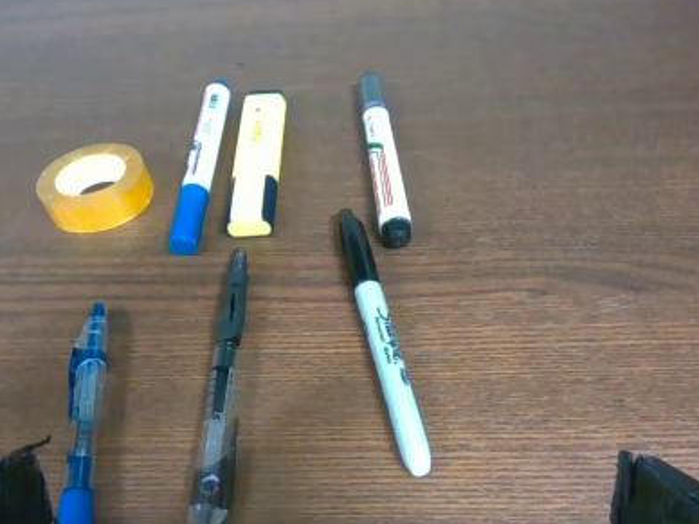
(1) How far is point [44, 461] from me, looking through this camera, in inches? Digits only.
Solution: 8.9
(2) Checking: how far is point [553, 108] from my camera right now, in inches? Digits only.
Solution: 14.1
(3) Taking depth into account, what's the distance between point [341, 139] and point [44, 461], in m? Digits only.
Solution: 0.228
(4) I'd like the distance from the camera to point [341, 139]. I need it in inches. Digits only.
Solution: 13.8
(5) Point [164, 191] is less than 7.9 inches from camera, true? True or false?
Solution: false
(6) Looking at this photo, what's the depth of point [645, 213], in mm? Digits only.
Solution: 298
